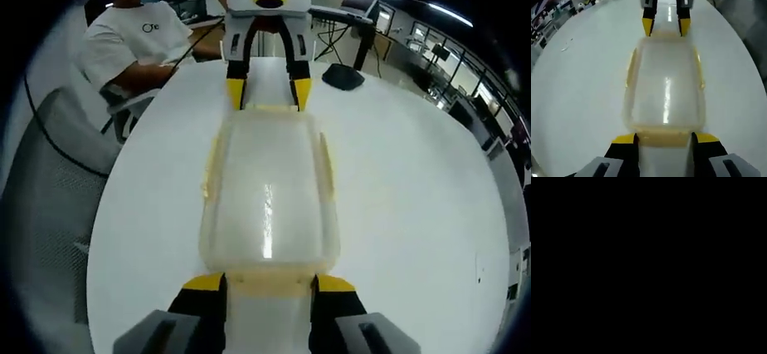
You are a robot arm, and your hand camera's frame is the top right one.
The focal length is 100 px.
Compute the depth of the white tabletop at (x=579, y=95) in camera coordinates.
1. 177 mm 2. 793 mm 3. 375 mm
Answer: 1
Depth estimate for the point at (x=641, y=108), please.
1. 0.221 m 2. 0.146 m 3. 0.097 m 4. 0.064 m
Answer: 2
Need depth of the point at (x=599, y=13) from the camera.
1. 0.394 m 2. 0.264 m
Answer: 1
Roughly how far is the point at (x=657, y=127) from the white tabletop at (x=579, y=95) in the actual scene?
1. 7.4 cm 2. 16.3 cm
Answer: 2
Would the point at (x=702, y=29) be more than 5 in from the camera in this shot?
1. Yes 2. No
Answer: 1
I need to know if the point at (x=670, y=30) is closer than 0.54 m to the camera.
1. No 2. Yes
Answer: 2
